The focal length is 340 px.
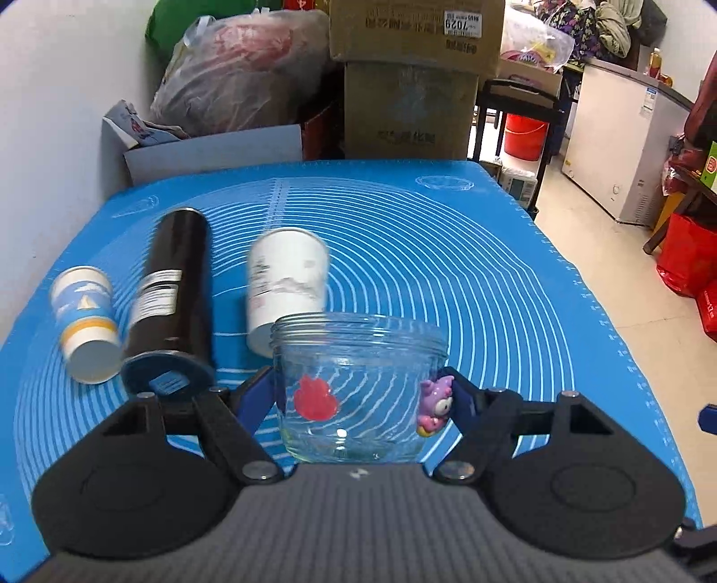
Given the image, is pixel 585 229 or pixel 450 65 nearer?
pixel 450 65

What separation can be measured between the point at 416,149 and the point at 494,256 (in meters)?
0.338

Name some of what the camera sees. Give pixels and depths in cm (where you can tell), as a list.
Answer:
- white paper cup (287, 287): 22.1 cm
- small blue-and-white paper cup (87, 322): 19.1 cm
- black cylinder (173, 301): 19.2 cm
- clear glass cup (359, 385)

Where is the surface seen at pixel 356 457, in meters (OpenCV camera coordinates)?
(-0.002, 0.059, 0.111)

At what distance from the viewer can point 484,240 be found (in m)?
0.362

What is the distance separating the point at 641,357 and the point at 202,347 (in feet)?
3.827

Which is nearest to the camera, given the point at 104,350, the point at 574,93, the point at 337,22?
the point at 104,350

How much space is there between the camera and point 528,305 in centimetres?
28.5

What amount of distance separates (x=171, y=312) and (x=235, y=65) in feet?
1.695

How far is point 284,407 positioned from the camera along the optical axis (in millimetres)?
123

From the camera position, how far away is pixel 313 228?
373 millimetres

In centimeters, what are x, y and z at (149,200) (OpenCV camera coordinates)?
(-34.8, -15.2, 45.5)

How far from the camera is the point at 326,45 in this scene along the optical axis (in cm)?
52.4

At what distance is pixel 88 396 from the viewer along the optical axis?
198 millimetres

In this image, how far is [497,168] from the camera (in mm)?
670

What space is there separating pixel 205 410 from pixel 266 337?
127 mm

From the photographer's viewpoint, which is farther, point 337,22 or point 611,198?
point 611,198

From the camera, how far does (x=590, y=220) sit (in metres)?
1.405
